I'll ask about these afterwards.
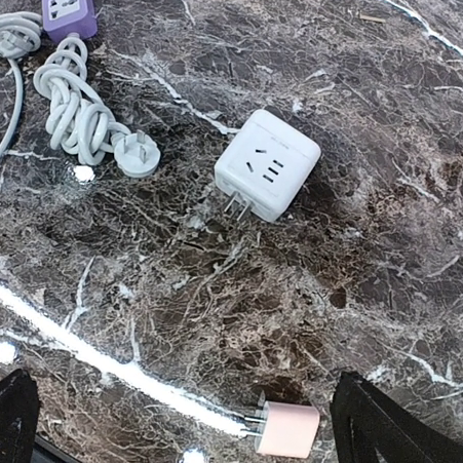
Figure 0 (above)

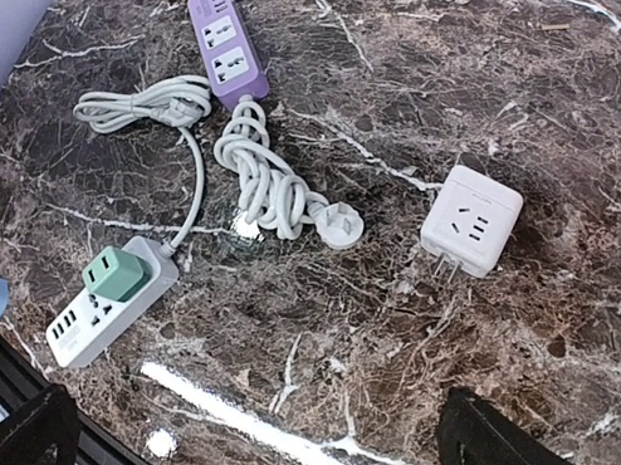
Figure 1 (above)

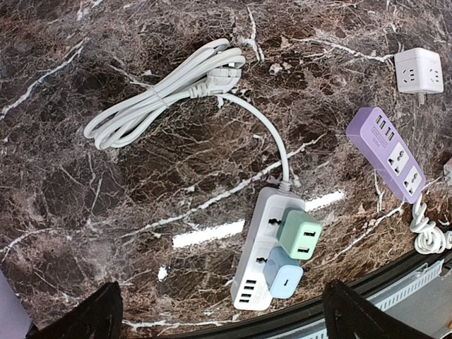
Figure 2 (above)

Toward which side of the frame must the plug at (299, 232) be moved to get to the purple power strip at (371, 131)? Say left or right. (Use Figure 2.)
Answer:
right
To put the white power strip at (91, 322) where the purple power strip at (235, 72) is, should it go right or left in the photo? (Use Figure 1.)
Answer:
right
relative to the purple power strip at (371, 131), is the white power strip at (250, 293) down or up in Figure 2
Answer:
down
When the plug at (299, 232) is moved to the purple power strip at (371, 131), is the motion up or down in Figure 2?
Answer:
up
